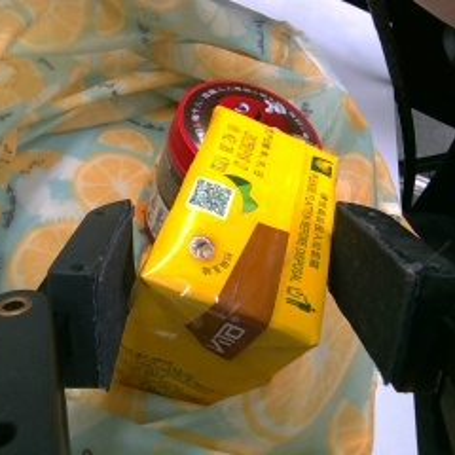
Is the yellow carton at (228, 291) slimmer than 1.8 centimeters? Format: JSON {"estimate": false}
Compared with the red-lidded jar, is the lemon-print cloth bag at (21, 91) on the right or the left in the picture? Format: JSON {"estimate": "left"}
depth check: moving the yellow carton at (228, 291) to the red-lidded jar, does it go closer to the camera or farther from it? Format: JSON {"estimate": "farther"}
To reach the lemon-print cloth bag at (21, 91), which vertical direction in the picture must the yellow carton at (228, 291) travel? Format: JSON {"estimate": "up"}
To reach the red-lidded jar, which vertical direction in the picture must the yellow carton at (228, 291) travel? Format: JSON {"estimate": "up"}
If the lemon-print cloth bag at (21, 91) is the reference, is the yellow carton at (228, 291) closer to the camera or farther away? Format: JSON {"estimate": "closer"}
